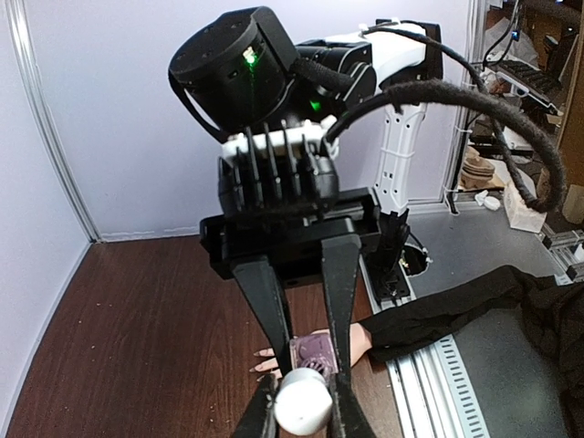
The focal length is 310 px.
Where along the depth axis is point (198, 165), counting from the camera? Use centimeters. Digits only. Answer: 68.4
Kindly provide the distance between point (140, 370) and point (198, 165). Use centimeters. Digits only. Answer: 46.1
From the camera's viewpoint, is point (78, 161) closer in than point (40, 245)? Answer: no
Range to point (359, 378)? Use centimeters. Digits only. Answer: 43.3
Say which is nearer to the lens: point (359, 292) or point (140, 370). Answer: point (140, 370)
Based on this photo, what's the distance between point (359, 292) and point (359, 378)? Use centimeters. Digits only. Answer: 17.8
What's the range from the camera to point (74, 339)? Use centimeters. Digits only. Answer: 48.5
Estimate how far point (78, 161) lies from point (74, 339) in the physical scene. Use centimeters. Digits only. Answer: 44.7
